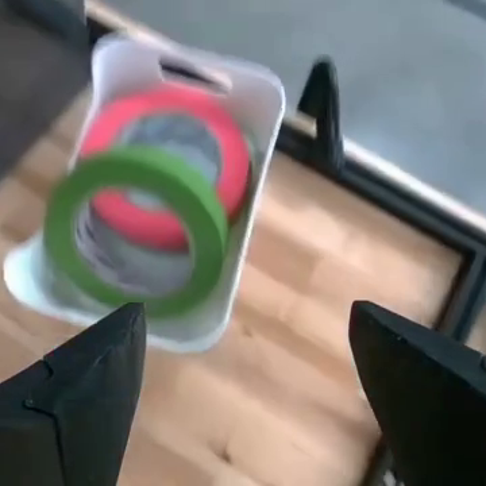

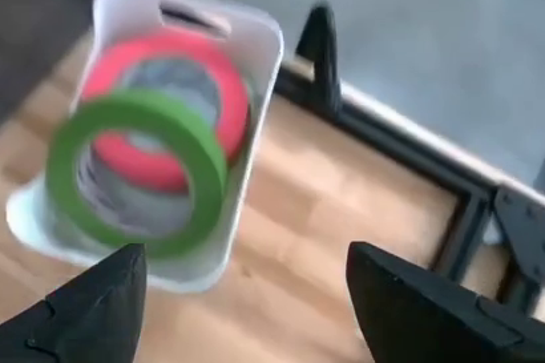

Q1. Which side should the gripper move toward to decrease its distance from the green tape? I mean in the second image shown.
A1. Left.

